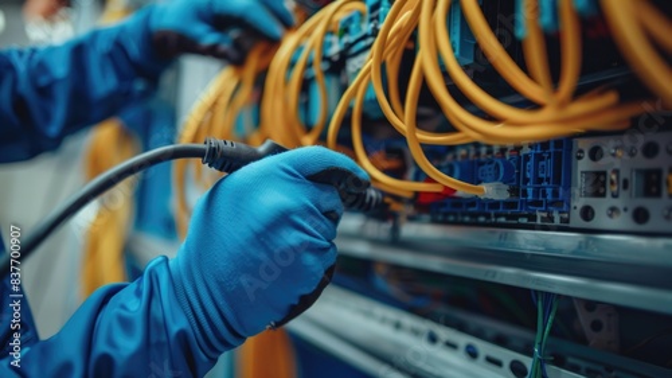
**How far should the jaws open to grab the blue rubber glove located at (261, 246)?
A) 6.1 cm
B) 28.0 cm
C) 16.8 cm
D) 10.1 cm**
D

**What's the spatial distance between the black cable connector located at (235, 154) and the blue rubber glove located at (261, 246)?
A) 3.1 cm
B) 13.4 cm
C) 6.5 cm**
C

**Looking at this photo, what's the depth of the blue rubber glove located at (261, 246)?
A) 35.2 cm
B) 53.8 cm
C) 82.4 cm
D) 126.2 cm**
A

